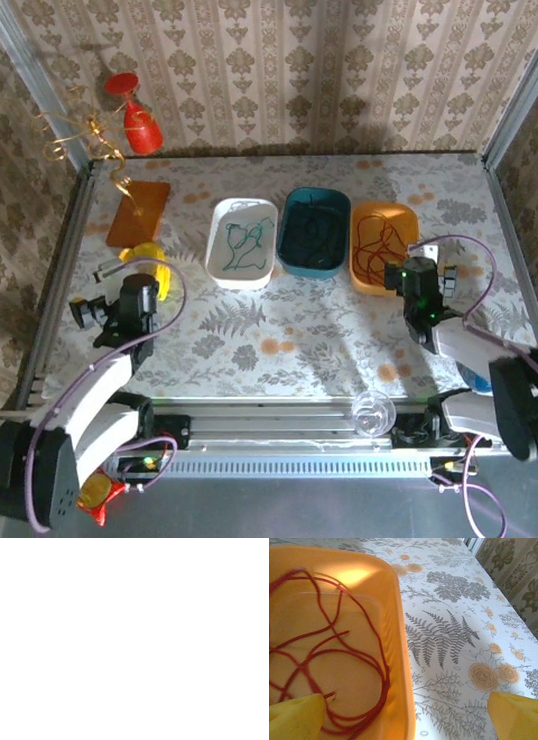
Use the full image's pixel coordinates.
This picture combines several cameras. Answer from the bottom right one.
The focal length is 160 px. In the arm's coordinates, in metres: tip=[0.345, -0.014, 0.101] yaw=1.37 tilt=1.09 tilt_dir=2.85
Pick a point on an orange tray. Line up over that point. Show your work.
Orange tray: pixel (395, 634)
Where the gripper would land: (399, 713)
Gap right in the image ~ -0.005 m
Gap up in the image ~ 0.070 m
Image right, in the arm's axes = (cos(yaw), sin(yaw)) = (cos(1.37), sin(1.37)) = (0.199, 0.980)
Image up, in the arm's axes = (-sin(yaw), cos(yaw)) = (-0.980, 0.199)
Move = gap right * image right + gap up * image up = -0.005 * (0.199, 0.980) + 0.070 * (-0.980, 0.199) = (-0.070, 0.009) m
New position = tip + move = (0.345, -0.014) + (-0.070, 0.009) = (0.275, -0.005) m
Length of the move = sqrt((-0.070)**2 + 0.009**2) = 0.071 m
Lined up before the move (within 0.02 m)? 0.071 >= 0.02, so no
